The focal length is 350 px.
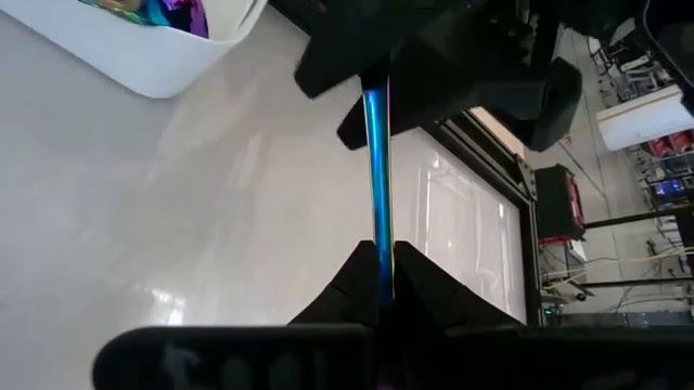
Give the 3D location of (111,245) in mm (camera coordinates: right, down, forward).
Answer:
(-119, 23, 175)

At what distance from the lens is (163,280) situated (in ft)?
0.615

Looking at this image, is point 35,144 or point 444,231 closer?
point 35,144

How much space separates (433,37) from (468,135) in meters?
0.322

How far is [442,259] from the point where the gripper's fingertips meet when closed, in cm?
28.0

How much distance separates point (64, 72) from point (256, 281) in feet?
0.500

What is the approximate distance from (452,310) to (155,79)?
0.618 feet

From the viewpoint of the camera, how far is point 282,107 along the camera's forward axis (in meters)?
0.271

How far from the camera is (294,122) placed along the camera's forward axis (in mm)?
276

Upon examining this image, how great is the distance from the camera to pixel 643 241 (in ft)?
7.732

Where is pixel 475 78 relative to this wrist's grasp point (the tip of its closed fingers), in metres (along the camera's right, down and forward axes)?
(0.039, -0.066, 0.031)

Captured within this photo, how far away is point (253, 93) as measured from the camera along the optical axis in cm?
25.5

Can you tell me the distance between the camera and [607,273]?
7.792 feet

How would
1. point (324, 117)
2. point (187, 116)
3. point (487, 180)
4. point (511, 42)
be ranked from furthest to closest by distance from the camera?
1. point (487, 180)
2. point (324, 117)
3. point (187, 116)
4. point (511, 42)

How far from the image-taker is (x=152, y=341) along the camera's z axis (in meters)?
0.035

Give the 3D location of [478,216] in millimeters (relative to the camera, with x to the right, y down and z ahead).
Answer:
(164, 22, 451)

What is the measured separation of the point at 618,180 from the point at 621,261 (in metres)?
0.915

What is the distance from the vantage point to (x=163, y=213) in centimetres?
19.5

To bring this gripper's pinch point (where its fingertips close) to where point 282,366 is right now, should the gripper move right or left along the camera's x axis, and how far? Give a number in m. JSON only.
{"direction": "left", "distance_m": 0.017}

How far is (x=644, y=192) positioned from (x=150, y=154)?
3586 mm

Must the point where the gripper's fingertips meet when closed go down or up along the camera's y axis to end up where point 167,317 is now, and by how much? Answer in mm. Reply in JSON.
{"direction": "down", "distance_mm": 44}

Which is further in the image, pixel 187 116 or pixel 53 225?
pixel 187 116

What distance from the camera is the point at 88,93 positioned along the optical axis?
7.20 inches

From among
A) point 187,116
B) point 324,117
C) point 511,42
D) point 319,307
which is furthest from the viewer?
point 324,117

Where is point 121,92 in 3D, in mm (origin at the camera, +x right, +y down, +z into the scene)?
(-127, -59, 194)

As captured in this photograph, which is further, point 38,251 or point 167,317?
point 167,317

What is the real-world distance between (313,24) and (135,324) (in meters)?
0.262
